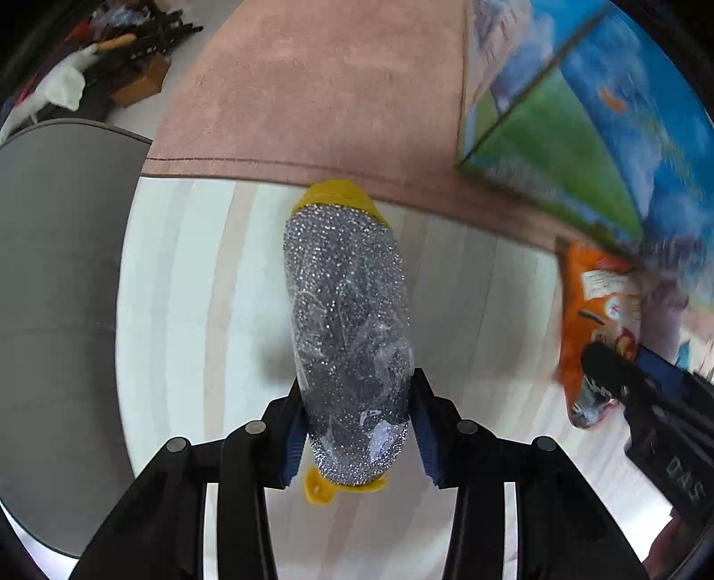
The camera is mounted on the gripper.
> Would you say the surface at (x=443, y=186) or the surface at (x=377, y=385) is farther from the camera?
surface at (x=443, y=186)
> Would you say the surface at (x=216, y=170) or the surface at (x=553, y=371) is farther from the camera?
surface at (x=553, y=371)
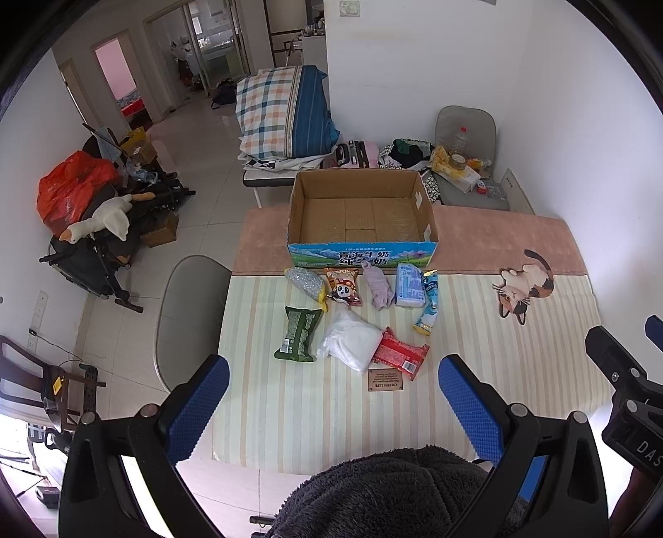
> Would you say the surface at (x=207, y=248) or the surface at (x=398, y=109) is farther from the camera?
surface at (x=207, y=248)
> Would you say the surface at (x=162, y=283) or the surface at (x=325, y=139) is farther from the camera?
surface at (x=162, y=283)
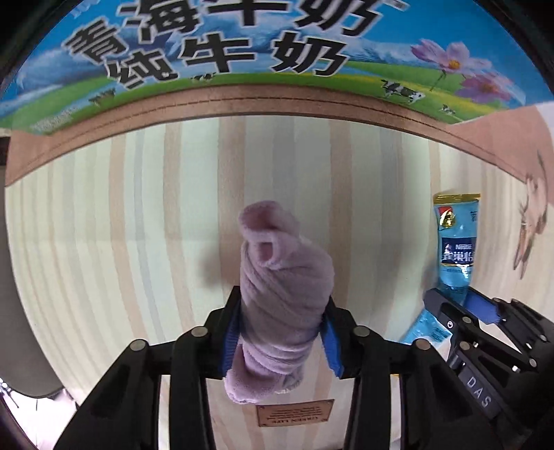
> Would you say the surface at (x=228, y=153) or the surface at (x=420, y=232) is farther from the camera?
surface at (x=420, y=232)
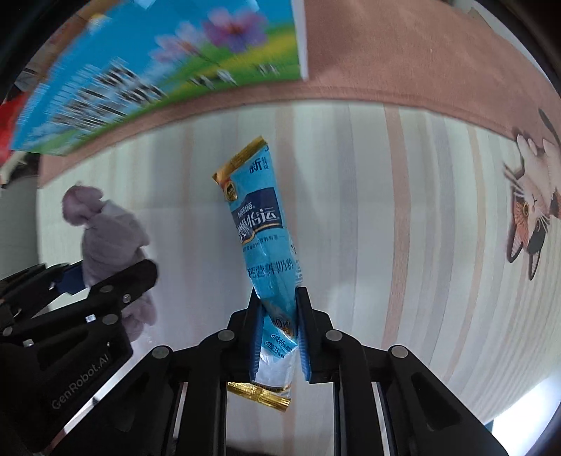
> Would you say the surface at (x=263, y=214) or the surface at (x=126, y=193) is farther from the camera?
surface at (x=126, y=193)
